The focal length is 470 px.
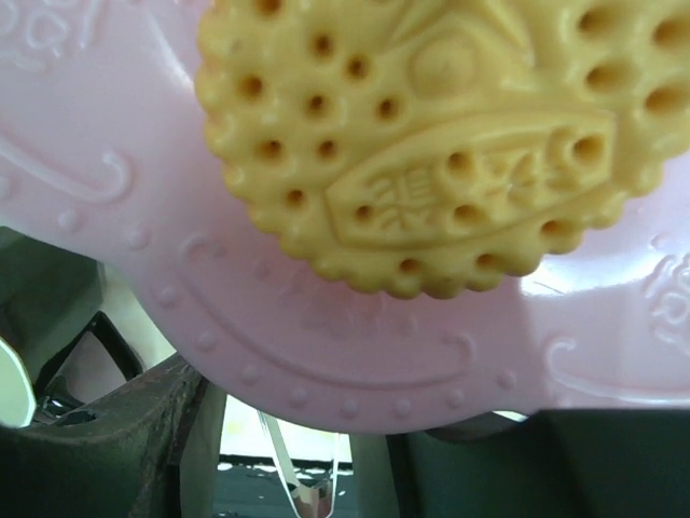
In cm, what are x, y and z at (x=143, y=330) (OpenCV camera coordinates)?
(-13.3, 4.7, 29.7)

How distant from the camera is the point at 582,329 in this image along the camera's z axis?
67 millimetres

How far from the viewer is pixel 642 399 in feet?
0.222

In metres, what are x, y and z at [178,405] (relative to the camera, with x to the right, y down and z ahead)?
(-0.030, 0.027, 0.082)

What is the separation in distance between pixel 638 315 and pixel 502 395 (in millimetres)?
21

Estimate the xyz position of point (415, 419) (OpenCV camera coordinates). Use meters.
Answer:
(0.010, 0.023, 0.068)

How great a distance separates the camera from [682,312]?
6.6cm

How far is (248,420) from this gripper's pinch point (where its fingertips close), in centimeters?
21.4

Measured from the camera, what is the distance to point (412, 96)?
0.162ft

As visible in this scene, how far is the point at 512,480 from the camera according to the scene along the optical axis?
1.69 inches

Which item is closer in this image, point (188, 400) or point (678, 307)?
point (678, 307)

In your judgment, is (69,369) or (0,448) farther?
(69,369)

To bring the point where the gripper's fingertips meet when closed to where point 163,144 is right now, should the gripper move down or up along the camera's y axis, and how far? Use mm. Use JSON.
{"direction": "up", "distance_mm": 36}

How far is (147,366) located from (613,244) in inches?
12.07

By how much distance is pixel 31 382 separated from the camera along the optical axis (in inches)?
7.03

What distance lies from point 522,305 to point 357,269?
0.025 m

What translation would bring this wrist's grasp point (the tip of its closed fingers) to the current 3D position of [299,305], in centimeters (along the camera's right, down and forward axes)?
(1.2, -1.5, -8.3)

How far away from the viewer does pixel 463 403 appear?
68 millimetres

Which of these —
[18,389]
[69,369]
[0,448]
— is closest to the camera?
[0,448]

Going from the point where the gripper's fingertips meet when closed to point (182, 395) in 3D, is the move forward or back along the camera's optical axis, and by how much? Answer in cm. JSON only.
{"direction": "back", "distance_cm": 6.2}

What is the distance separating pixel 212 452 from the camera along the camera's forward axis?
0.369 feet

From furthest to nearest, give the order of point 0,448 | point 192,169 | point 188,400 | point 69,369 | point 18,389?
point 69,369 → point 18,389 → point 188,400 → point 192,169 → point 0,448

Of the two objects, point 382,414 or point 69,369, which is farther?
point 69,369

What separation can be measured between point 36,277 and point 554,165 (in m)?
0.226

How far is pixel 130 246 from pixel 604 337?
0.066m

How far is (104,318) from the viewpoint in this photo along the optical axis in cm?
24.6
